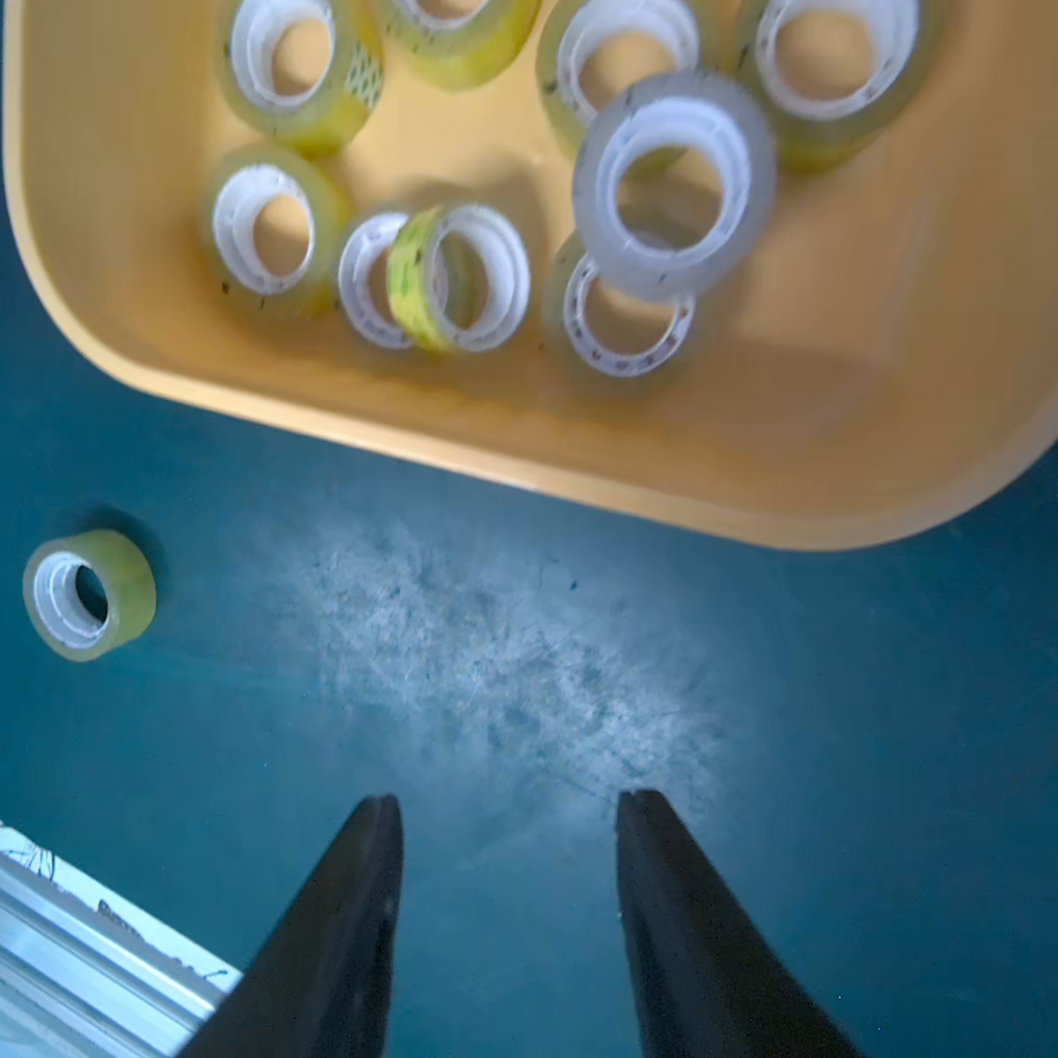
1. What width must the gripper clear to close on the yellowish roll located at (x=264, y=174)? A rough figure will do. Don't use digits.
five centimetres
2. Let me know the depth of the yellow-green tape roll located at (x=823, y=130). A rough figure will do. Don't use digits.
fifteen centimetres
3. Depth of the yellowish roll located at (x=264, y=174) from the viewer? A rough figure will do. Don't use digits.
nineteen centimetres
